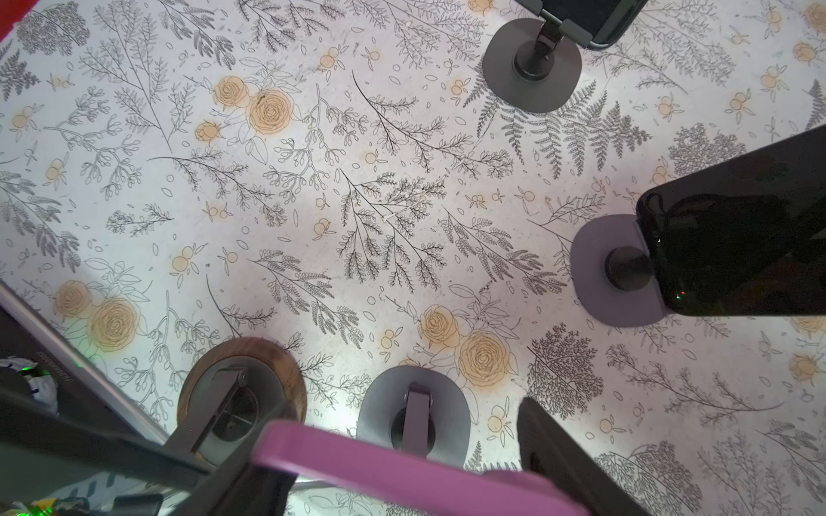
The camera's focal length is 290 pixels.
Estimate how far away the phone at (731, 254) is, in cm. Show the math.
Physical span ~ 7.4 cm
Opposite edges: (731, 159), (732, 315)
Span in pixels = sqrt((732 - 731)**2 + (315 - 159)**2) = 156 px
Distance = focal length * physical span / span in pixels = 290 * 7.4 / 156 = 13.8 cm
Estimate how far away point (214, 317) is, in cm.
22.9
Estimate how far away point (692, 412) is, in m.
0.215
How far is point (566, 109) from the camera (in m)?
0.250
